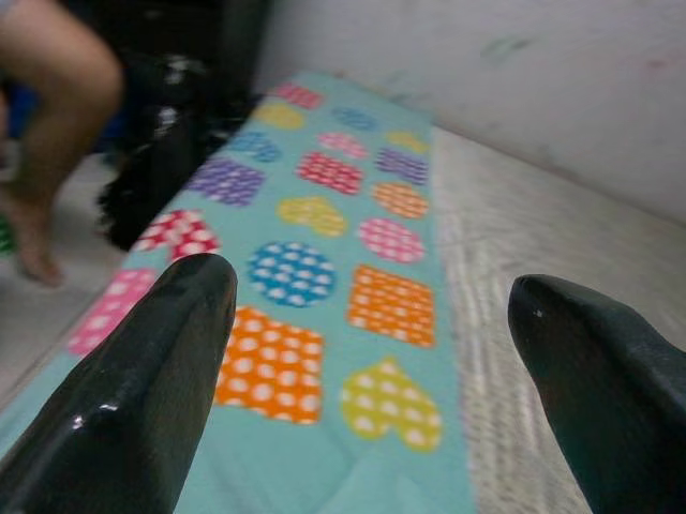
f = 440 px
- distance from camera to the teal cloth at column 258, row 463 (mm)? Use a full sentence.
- Seen from the camera, the teal cloth at column 258, row 463 lies at a depth of 411 mm.
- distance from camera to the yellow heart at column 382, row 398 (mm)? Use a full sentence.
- Seen from the camera, the yellow heart at column 382, row 398 lies at a depth of 517 mm.
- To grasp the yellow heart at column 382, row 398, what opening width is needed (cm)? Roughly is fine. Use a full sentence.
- Edge to edge, the yellow heart at column 382, row 398 spans 12 cm.
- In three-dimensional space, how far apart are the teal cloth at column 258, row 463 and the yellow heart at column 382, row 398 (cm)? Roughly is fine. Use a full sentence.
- From the teal cloth at column 258, row 463 to the yellow heart at column 382, row 398 it is 17 cm.
